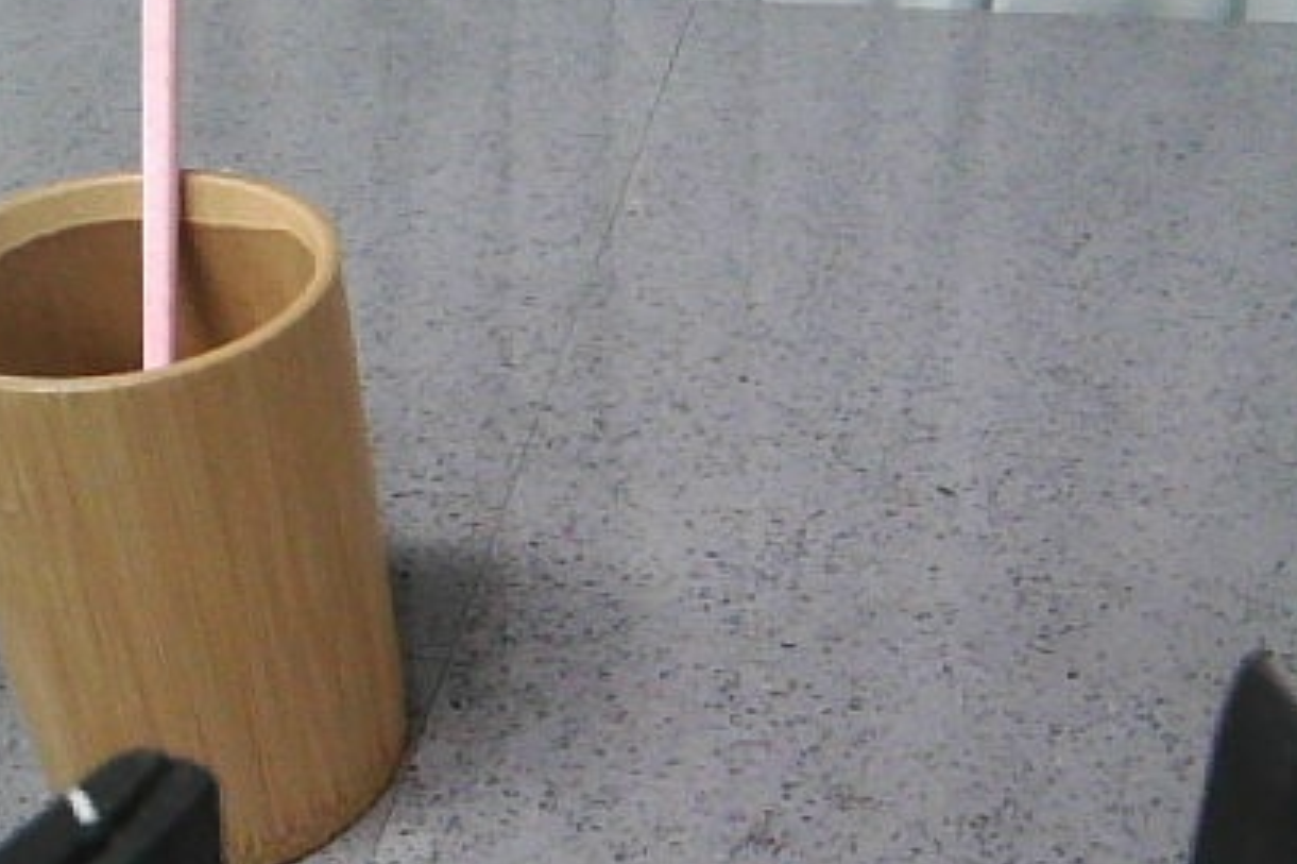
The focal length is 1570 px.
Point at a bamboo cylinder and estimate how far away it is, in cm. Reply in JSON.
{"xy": [164, 524], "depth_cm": 28.3}
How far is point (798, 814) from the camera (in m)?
0.353
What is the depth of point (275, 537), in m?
0.297
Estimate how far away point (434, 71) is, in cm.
68.3
